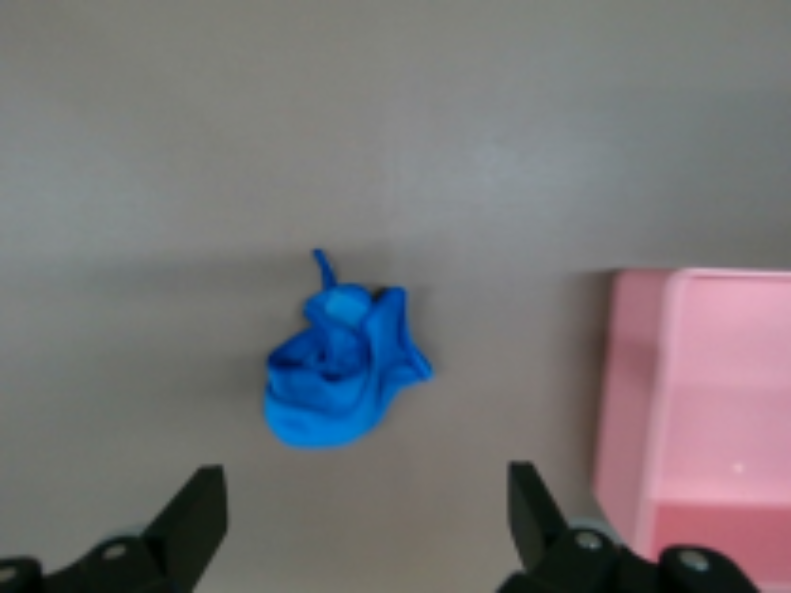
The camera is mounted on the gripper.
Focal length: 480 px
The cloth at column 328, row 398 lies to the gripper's left.
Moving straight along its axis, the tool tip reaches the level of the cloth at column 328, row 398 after 214 millimetres.
